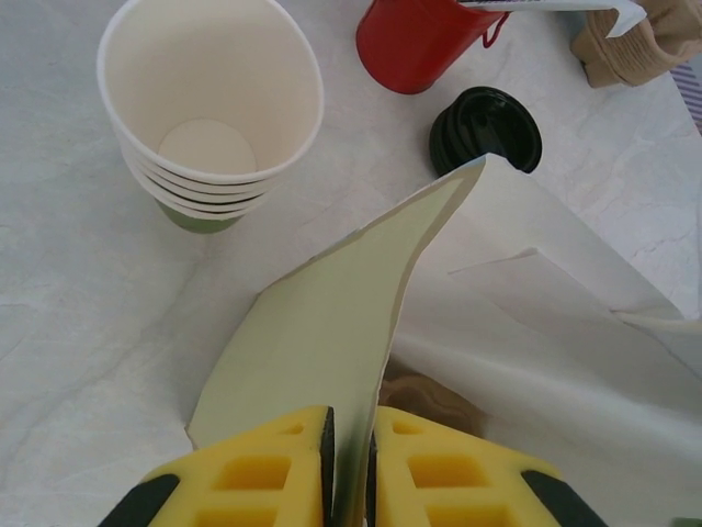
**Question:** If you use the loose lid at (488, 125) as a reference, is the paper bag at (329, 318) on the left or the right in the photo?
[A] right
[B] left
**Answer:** [B]

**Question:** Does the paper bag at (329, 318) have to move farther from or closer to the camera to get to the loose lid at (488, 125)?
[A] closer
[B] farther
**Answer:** [B]

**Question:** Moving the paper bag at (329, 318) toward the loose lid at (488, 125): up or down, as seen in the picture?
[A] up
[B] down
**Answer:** [A]

